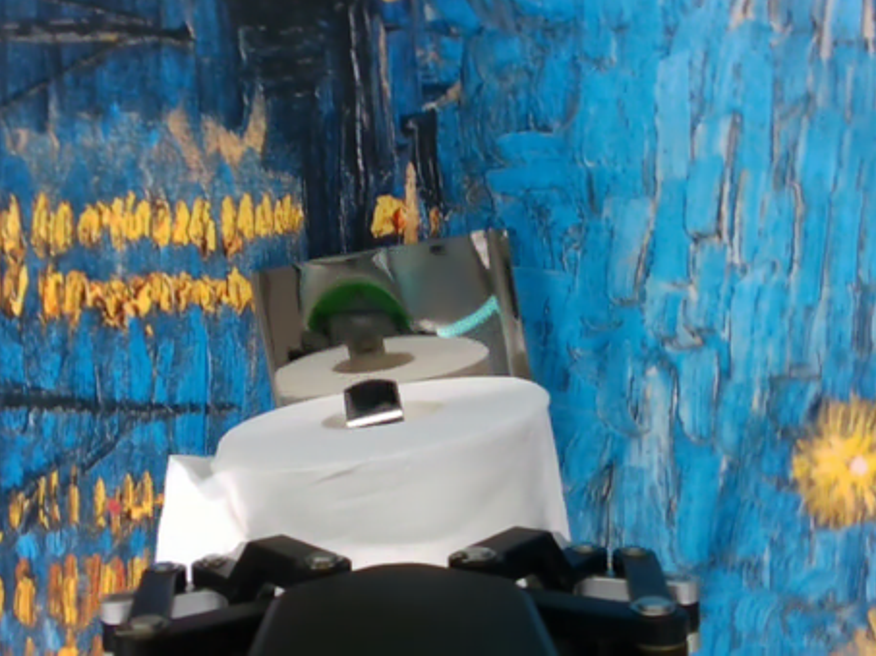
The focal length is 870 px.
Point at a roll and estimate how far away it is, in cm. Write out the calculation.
Location: (418, 358)
Edge pixels: (275, 380), (485, 349)
Span in pixels = √((485 − 275)² + (380 − 349)²) = 212 px
Actual span ≈ 8.4 cm
Distance = focal length × actual span / span in pixels = 870 × 8.4 / 212 = 34.5 cm
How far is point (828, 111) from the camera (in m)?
0.33
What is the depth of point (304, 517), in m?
0.21
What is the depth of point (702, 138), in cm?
33.5
